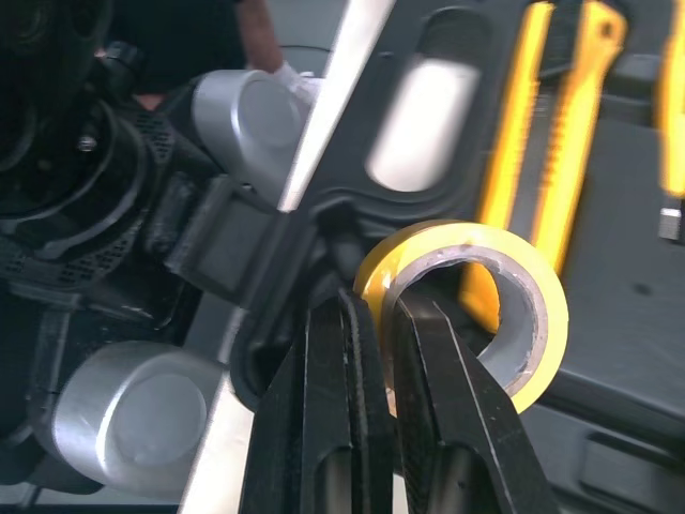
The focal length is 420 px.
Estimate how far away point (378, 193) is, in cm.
13.9
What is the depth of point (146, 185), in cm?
22.4
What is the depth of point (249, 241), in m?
0.121
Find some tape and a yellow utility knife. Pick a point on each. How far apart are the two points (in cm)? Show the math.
Tape: at (524, 356), depth ~ 9.4 cm
Yellow utility knife: at (536, 170), depth ~ 13.9 cm
Difference in the image plane ~ 5.6 cm
Depth difference = 13.9 - 9.4 = 4.5 cm
Distance = sqrt(difference in the image plane**2 + depth difference**2) = sqrt(5.6**2 + 4.5**2) = 7.2 cm
